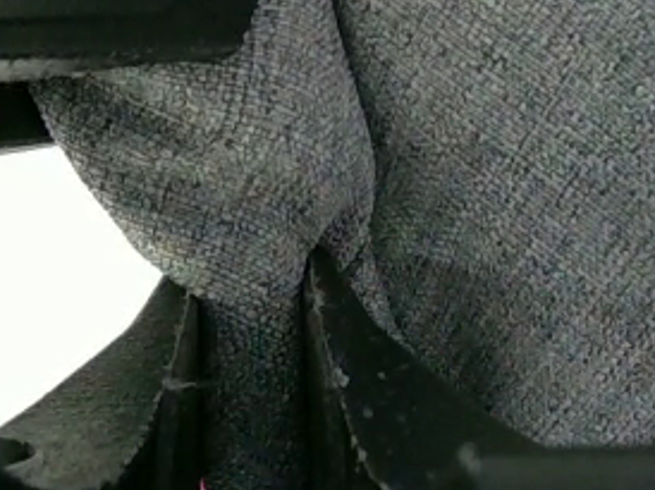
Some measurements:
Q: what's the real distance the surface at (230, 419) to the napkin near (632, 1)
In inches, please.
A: roughly 3.0 in
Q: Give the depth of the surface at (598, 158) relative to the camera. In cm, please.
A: roughly 12.4 cm
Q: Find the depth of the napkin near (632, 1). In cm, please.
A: roughly 11.1 cm
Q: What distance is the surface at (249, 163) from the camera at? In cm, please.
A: roughly 12.2 cm
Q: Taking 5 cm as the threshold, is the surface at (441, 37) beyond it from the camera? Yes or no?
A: yes
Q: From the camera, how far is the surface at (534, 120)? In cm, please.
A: roughly 12.6 cm
